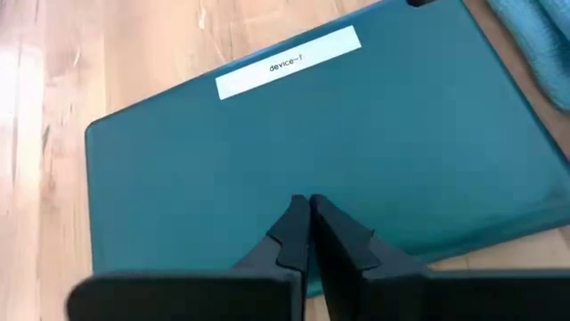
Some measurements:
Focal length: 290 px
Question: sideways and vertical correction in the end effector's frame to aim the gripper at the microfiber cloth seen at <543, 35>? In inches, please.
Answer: right 3.6 inches / up 2.5 inches

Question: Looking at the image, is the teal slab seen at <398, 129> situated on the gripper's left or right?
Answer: right

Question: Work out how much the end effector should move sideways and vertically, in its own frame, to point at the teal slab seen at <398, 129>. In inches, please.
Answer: right 1.3 inches / up 1.2 inches

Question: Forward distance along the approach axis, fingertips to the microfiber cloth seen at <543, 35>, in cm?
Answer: roughly 2.8 centimeters

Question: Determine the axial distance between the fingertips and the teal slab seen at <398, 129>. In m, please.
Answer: roughly 0.012 meters

